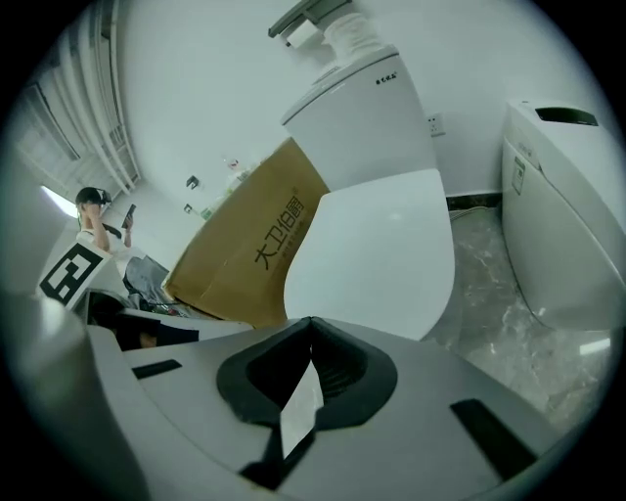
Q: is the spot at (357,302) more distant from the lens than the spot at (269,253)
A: no
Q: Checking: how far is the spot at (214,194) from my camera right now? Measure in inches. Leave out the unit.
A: 55.5
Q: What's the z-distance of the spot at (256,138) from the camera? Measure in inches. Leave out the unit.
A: 27.8
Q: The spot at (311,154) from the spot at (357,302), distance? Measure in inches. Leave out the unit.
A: 17.1
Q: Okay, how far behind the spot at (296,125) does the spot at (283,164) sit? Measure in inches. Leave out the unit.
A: 9.6
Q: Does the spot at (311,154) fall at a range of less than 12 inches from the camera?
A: no
